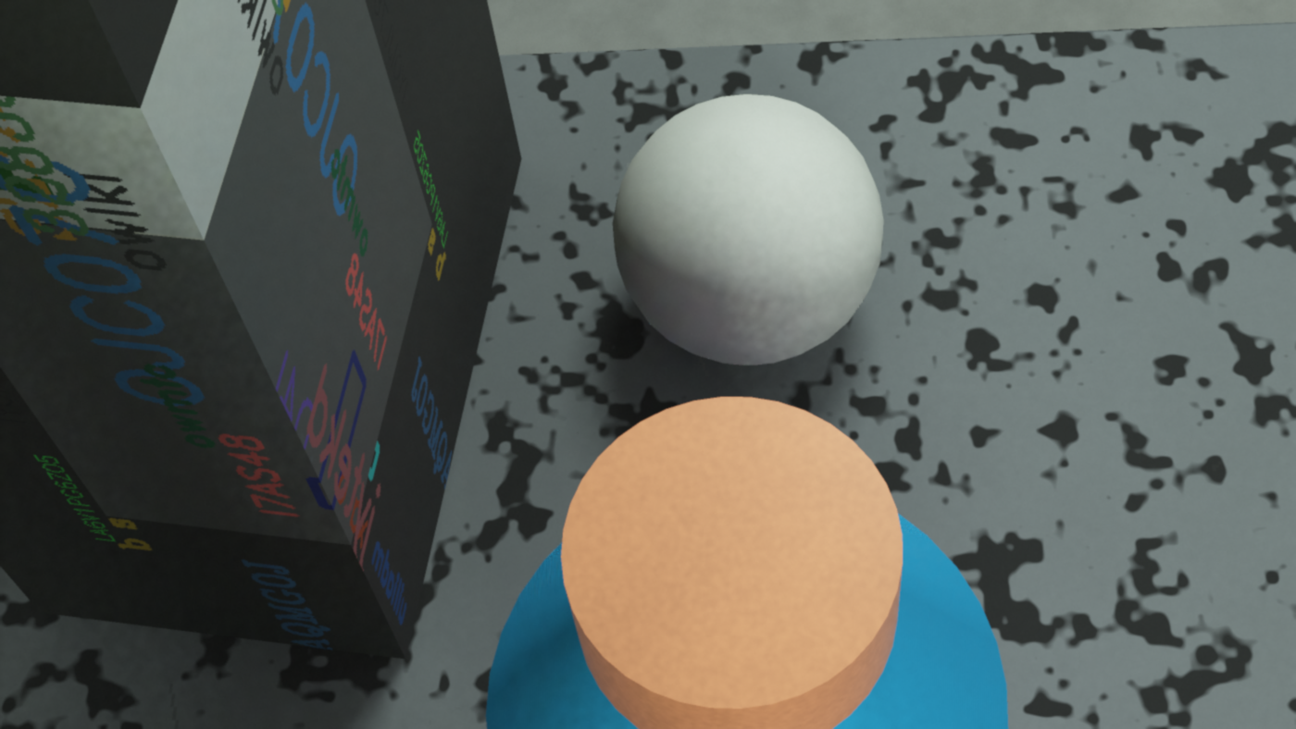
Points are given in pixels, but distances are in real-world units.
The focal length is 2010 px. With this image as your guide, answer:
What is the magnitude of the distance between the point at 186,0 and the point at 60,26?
0.065 feet

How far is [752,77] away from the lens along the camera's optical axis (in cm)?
36.1

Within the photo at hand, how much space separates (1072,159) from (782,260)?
7.5cm

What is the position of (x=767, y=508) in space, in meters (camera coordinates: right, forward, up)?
(0.011, 0.178, -0.013)

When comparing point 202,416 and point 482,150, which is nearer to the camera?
point 202,416

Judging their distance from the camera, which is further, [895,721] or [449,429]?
[449,429]

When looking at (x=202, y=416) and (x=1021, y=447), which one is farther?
(x=1021, y=447)

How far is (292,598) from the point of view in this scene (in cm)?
29.4

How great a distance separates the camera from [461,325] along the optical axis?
32.2cm

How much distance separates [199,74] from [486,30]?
121 mm

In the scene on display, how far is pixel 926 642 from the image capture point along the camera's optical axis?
0.195 meters

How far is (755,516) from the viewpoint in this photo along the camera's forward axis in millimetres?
178

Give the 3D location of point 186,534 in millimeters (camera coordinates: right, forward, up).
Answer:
(-64, 279, -24)

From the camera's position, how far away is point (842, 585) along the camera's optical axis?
0.174 m

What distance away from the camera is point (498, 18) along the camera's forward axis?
4.902ft

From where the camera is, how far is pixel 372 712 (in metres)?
0.306

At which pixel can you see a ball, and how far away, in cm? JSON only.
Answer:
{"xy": [748, 229], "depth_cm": 29.7}
